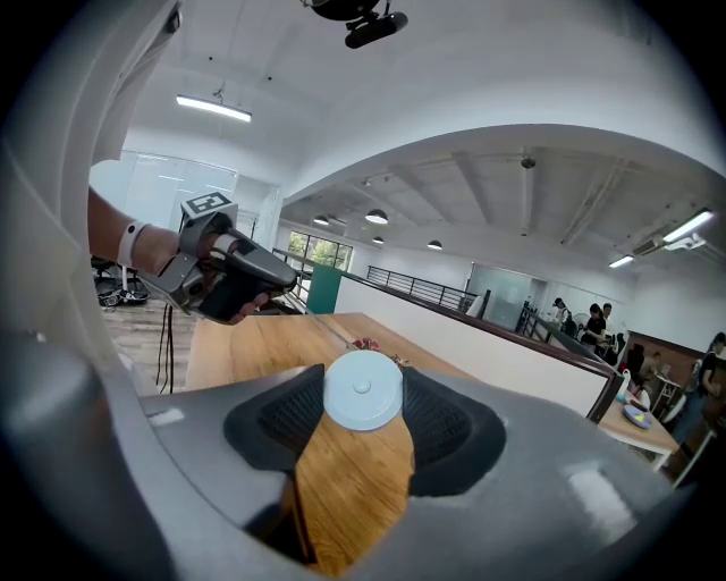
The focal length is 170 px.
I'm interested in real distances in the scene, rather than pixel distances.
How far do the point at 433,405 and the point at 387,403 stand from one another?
0.105ft

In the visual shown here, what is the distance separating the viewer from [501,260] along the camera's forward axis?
14.282 feet

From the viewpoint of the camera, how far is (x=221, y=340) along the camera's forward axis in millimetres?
490

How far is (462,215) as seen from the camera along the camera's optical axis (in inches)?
182.58

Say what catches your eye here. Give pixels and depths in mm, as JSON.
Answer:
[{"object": "tape measure", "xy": [361, 388], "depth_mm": 92}]

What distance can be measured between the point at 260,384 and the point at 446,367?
0.87 m

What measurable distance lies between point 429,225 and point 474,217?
171.7cm

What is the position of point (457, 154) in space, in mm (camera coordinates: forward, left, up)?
(2416, -1706, 2338)

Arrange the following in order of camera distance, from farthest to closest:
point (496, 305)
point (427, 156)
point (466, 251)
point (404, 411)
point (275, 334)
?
point (466, 251)
point (496, 305)
point (427, 156)
point (275, 334)
point (404, 411)

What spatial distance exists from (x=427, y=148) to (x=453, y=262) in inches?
199.05

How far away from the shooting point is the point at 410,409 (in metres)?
0.08

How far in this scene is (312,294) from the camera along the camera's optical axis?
1845 millimetres

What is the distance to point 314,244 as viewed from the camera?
19.882ft

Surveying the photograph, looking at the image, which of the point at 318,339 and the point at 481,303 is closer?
the point at 318,339

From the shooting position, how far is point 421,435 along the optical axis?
69 mm

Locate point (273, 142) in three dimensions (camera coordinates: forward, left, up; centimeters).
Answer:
(241.3, 164.7, 263.2)

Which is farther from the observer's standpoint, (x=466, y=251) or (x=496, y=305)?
(x=466, y=251)

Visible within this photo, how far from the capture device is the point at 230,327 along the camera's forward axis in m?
0.59
